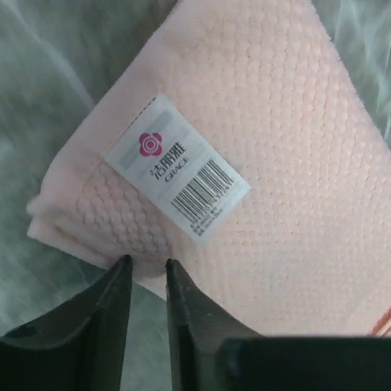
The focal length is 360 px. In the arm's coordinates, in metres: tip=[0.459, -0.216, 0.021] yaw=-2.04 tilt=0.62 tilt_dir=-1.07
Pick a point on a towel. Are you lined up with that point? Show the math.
Towel: at (302, 166)
Spot straight below the gripper: (146, 265)
Gap right in the image ≈ 0.068 m
Gap up in the image ≈ 0.039 m
Image right, in the arm's axes = (cos(yaw), sin(yaw)) = (cos(-2.04), sin(-2.04)) = (-0.452, -0.892)
Image up, in the arm's axes = (-sin(yaw), cos(yaw)) = (0.892, -0.452)
Move = gap right × image right + gap up × image up = 0.068 × (-0.452, -0.892) + 0.039 × (0.892, -0.452) = (0.004, -0.078) m
New position = tip + move = (0.459, -0.216) + (0.004, -0.078) = (0.463, -0.294) m
Distance to move = √(0.004² + (-0.078)²) = 0.078 m
Lined up (within 0.02 m)? 0.078 ≥ 0.02, so no
